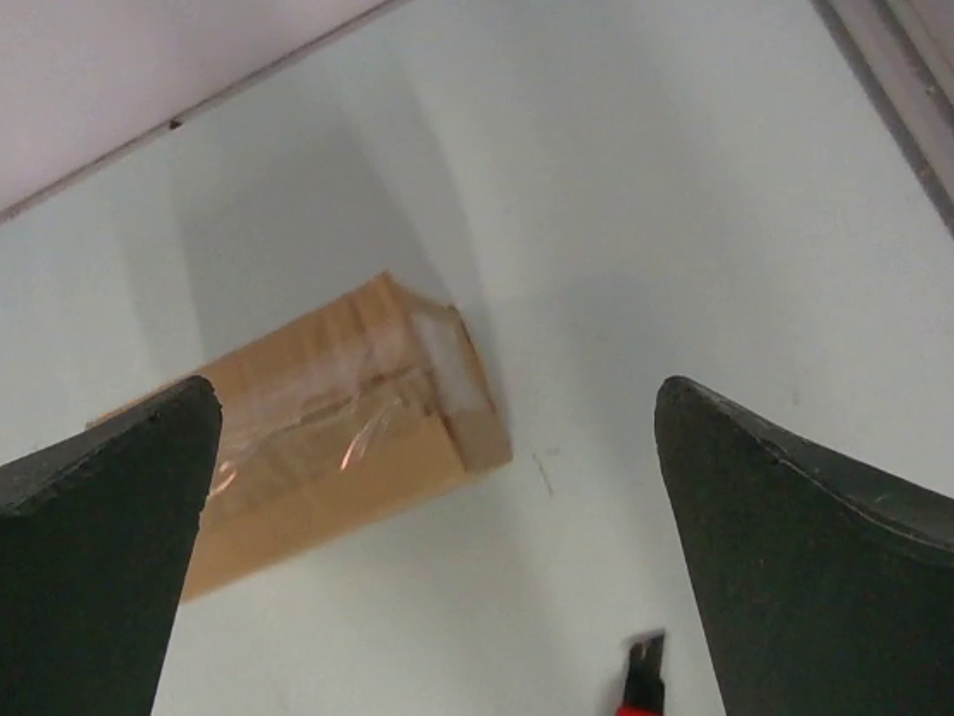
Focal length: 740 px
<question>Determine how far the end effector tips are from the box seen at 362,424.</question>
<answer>approx 17.4 centimeters</answer>
